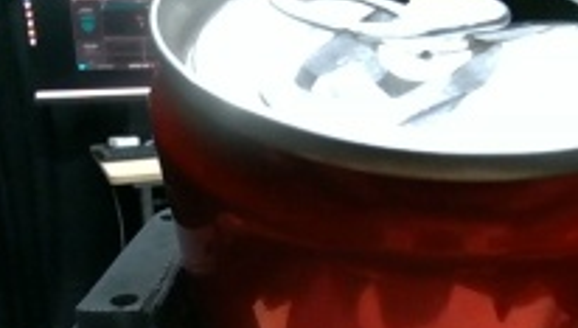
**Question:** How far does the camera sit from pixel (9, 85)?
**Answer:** Along the camera's viewing axis, pixel (9, 85) is 1777 mm out.

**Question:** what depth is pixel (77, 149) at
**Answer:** Pixel (77, 149) has a depth from the camera of 1861 mm.

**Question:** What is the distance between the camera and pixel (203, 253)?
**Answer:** Pixel (203, 253) lies at roughly 68 mm from the camera.

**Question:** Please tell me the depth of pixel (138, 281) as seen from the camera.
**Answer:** The estimated depth of pixel (138, 281) from the camera is 78 mm.

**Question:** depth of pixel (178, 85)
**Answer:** Pixel (178, 85) sits 62 mm from the camera.

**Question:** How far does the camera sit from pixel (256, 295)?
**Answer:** From where the picture was taken, pixel (256, 295) is about 64 mm away.

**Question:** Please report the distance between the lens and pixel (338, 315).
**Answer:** Pixel (338, 315) sits 60 mm from the camera.

